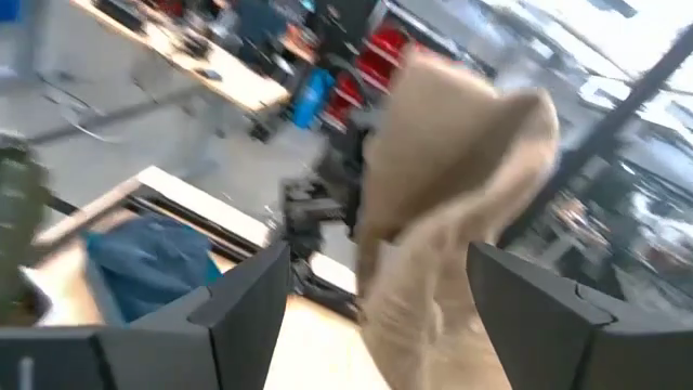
sensor-to-point column 441, row 49 distance ... 4.6 metres
depth of point column 580, row 73 ... 4.2 metres
point column 317, row 343 compared to point column 34, row 40, nearer ... point column 317, row 343
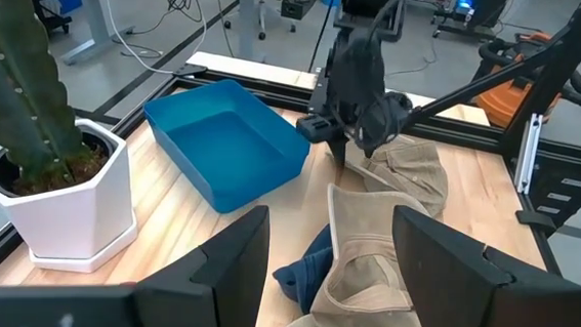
sensor-to-point column 305, row 9 distance ... 2.1 metres
depth of point column 227, row 10 ... 3.4 metres
point column 258, row 254 compared to point column 411, row 87, nearer ... point column 258, row 254
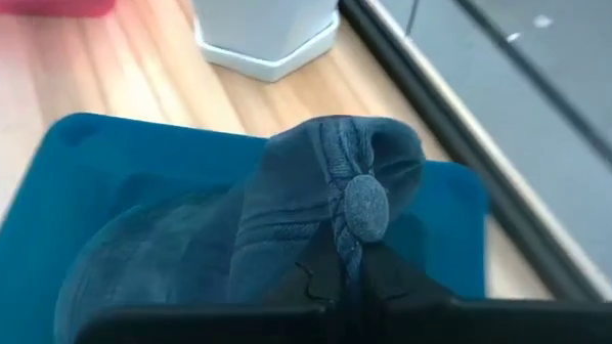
sensor-to-point column 314, row 232 distance ... 0.1 metres
depth of point column 456, row 283 ... 0.2 metres
point column 550, row 19 compared to point column 199, row 179, nearer ... point column 199, row 179
